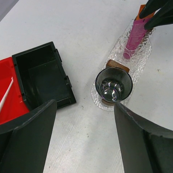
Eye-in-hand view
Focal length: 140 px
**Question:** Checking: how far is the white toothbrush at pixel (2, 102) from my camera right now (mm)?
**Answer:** 388mm, roughly.

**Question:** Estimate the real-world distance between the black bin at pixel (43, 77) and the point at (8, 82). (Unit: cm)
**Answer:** Roughly 10.9cm.

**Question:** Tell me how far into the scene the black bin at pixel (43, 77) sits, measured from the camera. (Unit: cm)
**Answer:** Roughly 44.9cm from the viewpoint.

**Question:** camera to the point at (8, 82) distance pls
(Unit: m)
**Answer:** Roughly 0.447m.

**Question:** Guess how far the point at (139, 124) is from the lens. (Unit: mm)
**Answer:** Around 84mm.

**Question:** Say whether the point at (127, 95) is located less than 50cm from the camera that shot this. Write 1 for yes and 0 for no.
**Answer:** 1

